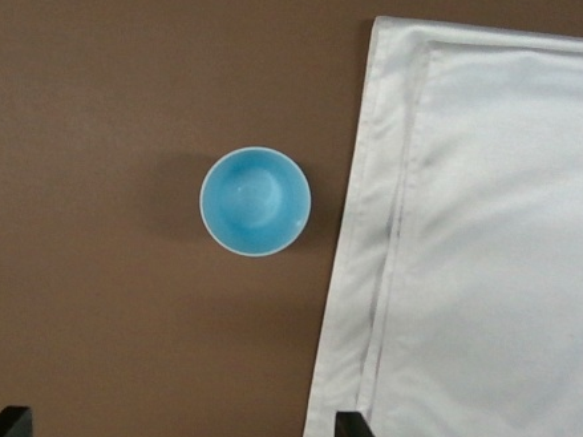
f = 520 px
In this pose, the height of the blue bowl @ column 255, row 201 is 6.3 cm.
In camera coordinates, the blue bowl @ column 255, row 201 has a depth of 43.8 cm.
